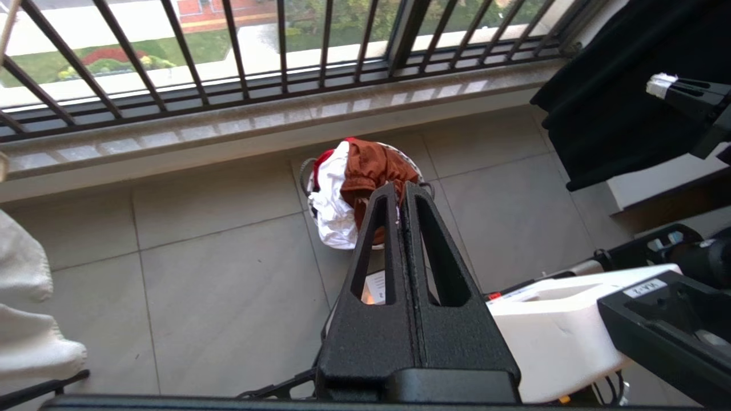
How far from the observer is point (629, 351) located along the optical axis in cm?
30.4

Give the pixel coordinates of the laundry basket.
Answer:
[310, 176]

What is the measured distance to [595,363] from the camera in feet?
1.04

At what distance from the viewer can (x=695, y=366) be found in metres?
0.25

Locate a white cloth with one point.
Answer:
[334,200]

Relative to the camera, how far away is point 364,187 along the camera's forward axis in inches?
42.10

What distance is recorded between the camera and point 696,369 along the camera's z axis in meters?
0.25

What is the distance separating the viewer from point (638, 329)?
292mm

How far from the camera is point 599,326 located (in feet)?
1.06

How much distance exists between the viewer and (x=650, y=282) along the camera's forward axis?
0.34 meters
